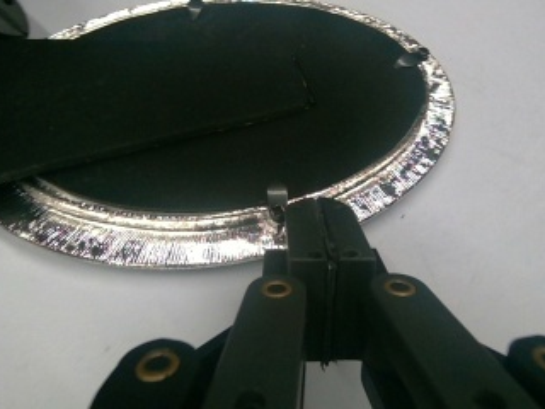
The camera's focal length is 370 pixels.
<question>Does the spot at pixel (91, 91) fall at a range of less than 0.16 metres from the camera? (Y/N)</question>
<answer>Y</answer>
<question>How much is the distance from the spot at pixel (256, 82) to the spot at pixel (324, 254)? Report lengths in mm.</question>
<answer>75</answer>
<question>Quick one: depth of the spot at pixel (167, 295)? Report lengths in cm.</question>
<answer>10.4</answer>
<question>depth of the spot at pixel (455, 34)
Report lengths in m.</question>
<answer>0.173</answer>
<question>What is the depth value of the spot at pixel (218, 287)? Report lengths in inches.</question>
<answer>3.9</answer>
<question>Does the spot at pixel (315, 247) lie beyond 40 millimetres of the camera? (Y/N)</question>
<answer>Y</answer>
